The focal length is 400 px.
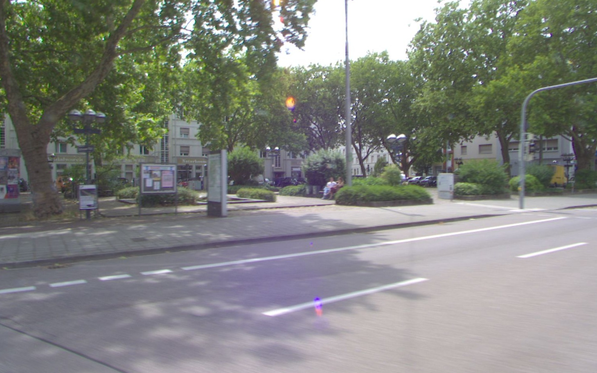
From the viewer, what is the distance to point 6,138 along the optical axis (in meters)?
54.3

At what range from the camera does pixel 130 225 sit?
491 inches

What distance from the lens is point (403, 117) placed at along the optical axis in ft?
203

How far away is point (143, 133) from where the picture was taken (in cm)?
2461

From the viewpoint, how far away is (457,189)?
25.2 meters

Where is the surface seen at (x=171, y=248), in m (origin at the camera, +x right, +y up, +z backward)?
(-2.95, -1.37, -9.34)

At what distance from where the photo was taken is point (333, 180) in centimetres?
2691

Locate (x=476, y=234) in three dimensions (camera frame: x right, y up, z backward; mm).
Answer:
(5211, -1355, -11821)

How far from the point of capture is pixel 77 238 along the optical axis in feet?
33.7

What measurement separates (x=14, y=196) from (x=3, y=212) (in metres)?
0.78

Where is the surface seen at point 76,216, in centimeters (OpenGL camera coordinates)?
(-852, -112, -1546)

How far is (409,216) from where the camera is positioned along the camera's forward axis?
15.6 metres

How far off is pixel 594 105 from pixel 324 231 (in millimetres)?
29871

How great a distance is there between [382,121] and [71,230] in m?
45.4

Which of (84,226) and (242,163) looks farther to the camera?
(242,163)

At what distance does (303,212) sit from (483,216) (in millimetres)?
7326

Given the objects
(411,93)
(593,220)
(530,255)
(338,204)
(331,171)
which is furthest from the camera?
(411,93)

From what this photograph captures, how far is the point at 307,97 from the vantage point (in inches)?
2013

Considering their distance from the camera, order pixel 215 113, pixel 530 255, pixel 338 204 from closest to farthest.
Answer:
pixel 530 255
pixel 215 113
pixel 338 204

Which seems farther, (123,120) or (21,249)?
(123,120)

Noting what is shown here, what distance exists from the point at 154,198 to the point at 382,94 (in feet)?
144

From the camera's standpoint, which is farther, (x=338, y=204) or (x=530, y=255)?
(x=338, y=204)

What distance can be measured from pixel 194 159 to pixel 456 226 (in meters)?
59.8
